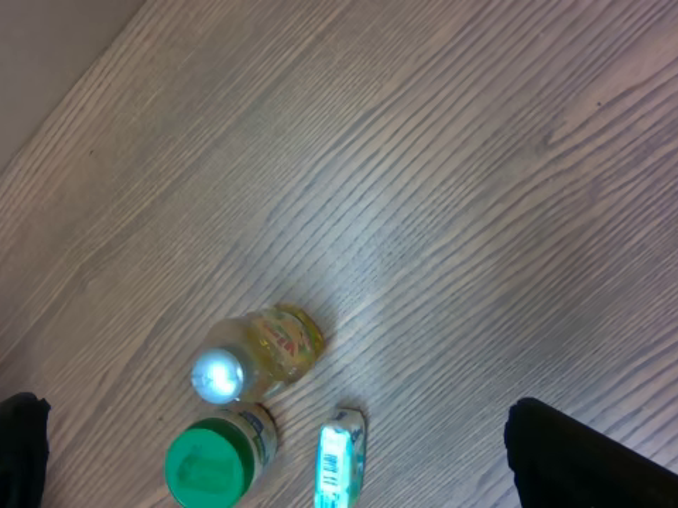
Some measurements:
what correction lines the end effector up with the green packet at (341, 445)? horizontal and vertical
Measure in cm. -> 3.9cm to the right and 20.4cm down, roughly.
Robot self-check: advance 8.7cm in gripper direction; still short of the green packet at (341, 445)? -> yes
